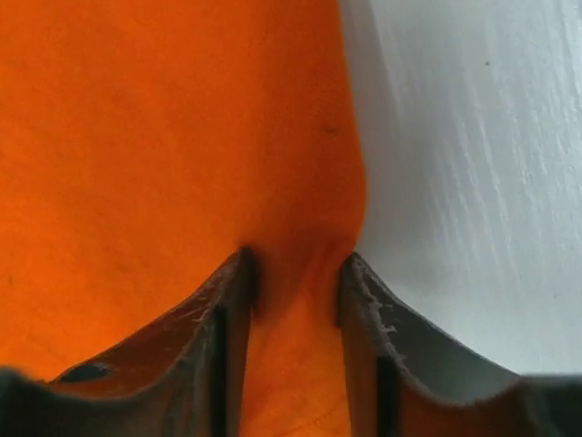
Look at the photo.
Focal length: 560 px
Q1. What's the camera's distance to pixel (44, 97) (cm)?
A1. 16.2

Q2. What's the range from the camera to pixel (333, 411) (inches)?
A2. 6.7

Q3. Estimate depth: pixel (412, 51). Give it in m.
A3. 0.126

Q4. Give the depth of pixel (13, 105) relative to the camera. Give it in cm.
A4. 16.7

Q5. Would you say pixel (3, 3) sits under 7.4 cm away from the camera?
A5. no

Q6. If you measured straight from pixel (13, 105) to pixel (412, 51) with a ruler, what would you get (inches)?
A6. 4.7

